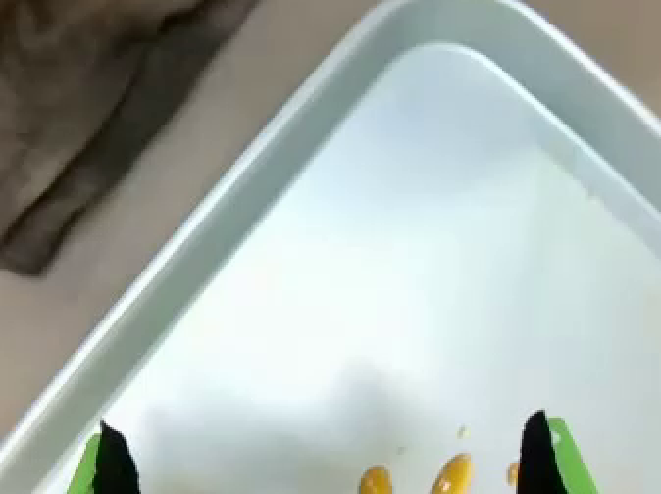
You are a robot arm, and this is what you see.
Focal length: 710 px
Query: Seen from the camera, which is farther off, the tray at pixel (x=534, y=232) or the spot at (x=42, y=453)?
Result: the tray at pixel (x=534, y=232)
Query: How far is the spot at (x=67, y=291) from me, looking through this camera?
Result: approx. 9.4 inches
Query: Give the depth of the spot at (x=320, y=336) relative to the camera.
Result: approx. 9.9 inches
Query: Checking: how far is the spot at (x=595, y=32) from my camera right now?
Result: approx. 11.5 inches
